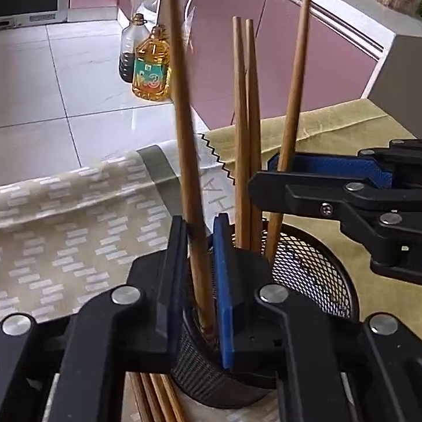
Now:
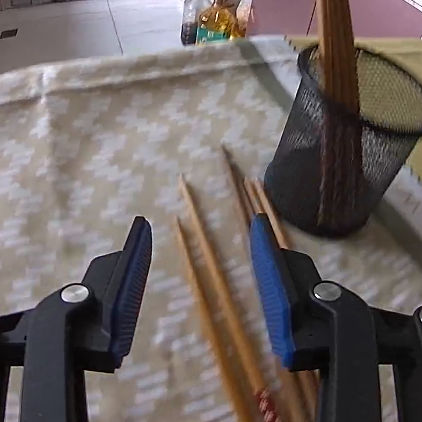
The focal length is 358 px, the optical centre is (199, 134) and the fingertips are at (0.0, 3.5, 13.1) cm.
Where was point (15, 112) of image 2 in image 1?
out of view
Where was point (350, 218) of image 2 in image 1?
[251, 400]
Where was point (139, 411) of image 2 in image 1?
out of view
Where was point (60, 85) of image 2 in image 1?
out of view
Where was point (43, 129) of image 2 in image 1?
out of view
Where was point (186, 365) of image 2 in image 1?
out of view
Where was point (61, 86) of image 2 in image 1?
out of view
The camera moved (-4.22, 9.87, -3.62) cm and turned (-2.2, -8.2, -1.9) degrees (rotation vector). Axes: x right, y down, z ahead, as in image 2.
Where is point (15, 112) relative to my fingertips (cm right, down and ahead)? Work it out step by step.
Match in image 1: out of view, so can't triangulate
Depth by eye ≈ 25.0 cm
Right of the camera ≈ -14.2 cm
Down from the camera ≈ -1.7 cm
Offset = (right, down, depth) - fingertips = (-14.2, -1.7, 25.0) - (0.0, 3.5, 13.1) = (-14.2, -5.2, 11.9) cm
Would the fingertips close on that exact spot? no
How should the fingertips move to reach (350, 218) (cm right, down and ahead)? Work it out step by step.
Match in image 1: (251, 400)
Lens distortion: too large to triangulate
Depth by eye ≈ 20.4 cm
Right of the camera ≈ 9.4 cm
Down from the camera ≈ 5.2 cm
Offset = (right, down, depth) - fingertips = (9.4, 5.2, 20.4) - (0.0, 3.5, 13.1) = (9.4, 1.7, 7.3) cm
Would the fingertips close on that exact spot? no
